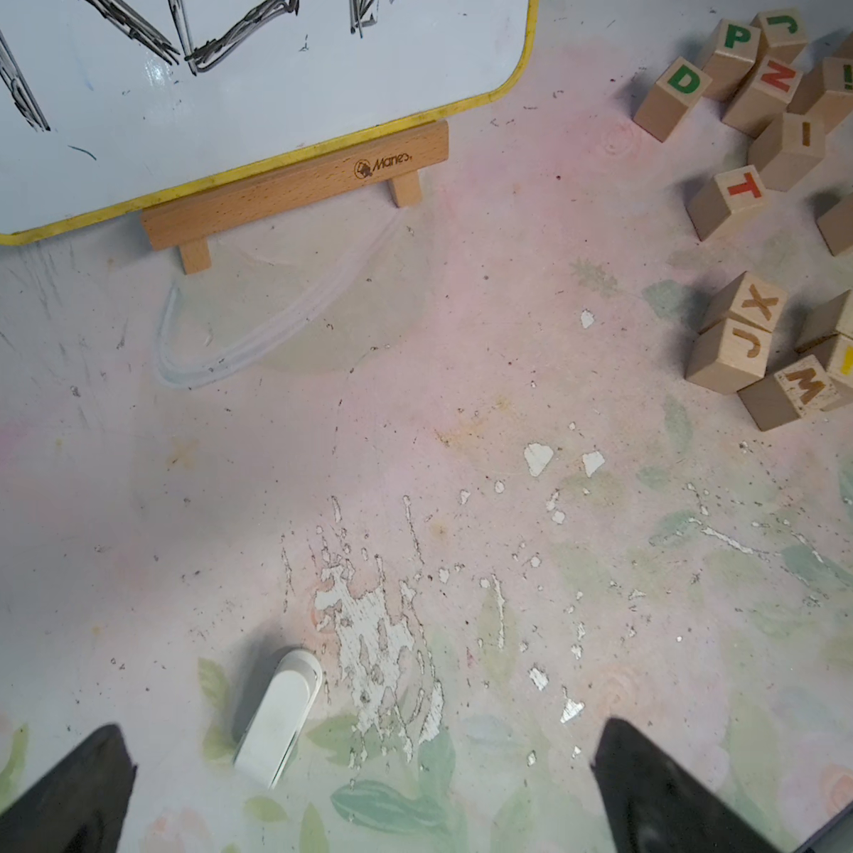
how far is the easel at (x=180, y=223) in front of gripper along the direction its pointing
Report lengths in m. Around 0.246 m to go.
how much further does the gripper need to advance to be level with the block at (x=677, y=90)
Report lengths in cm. About 33.7 cm, forward only.
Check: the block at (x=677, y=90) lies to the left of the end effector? No.
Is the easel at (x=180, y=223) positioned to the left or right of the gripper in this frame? left
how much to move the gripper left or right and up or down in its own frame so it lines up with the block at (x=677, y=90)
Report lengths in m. The gripper should go 0.218 m to the right and 0.150 m up.
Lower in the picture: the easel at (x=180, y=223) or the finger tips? The finger tips are lower in the picture.
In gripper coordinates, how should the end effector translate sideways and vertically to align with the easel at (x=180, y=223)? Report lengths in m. To line the gripper up with the easel at (x=180, y=223) in its own frame, it should move 0.106 m to the left and 0.075 m up.
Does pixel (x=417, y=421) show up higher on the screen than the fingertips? Yes.
